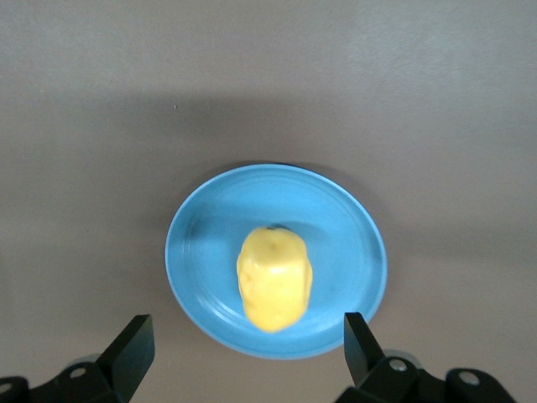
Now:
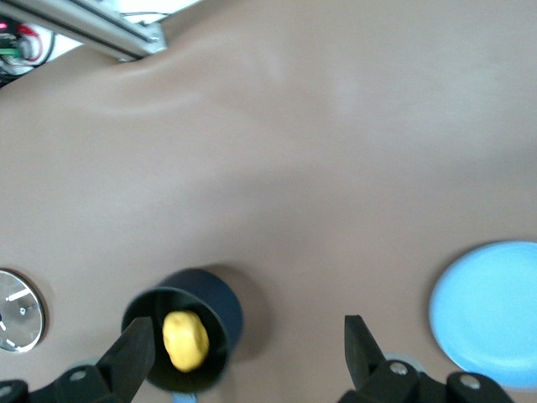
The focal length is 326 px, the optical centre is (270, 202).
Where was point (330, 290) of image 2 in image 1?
[48, 170]
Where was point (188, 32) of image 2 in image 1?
out of view
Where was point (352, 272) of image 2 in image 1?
[82, 152]
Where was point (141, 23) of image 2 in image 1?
out of view
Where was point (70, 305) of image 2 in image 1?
out of view
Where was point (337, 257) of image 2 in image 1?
[62, 122]
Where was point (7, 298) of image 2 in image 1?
out of view
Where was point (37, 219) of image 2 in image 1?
out of view
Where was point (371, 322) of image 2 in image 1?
[100, 233]
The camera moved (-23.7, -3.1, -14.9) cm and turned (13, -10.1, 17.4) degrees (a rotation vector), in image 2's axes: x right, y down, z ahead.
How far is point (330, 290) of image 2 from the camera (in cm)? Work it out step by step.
In image 1: (48, 170)
Lens distortion: small
With the camera's turn undone = (48, 170) rotated by (-13, 10.1, -17.4) degrees = (130, 298)
Parallax in x = 130 − 330 = -200 px
Pixels from centre = 130 − 270 = -140 px
Depth = (focal length × move right − pixels from centre × move ahead) ÷ parallax = (326 × (-23.7) − (-140) × (-14.9)) ÷ (-200) = (-7726.2 − 2086) ÷ (-200) = -9812.2 ÷ (-200) = 49.1 cm
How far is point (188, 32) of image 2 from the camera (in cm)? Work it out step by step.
In image 1: out of view, so can't triangulate
Estimated depth ≈ 46.5 cm
